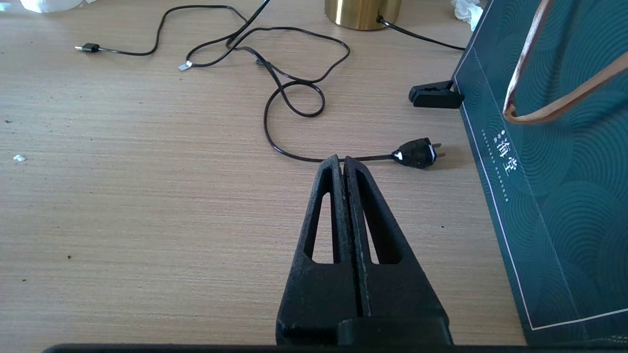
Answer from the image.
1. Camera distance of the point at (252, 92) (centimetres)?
42.7 cm
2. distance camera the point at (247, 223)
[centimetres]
32.1 cm
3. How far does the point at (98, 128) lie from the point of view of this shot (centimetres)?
37.8 cm
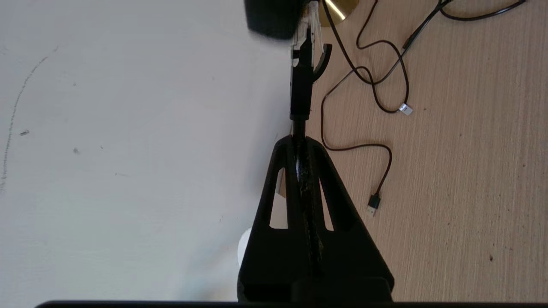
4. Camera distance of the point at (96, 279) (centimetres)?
34.7 cm
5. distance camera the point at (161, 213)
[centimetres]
40.4 cm
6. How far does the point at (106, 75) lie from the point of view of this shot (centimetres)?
36.8 cm
